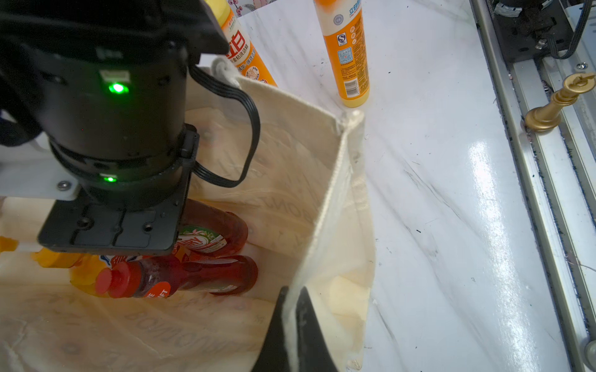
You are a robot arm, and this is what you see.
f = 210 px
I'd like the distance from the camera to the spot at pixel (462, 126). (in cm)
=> 30.1 centimetres or so.
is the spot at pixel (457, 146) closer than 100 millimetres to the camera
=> no
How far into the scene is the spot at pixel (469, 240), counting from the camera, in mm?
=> 258 millimetres.
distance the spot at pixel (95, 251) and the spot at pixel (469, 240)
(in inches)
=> Somewhere around 14.3 inches.
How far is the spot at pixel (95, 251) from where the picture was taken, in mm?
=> Close to 127 millimetres.
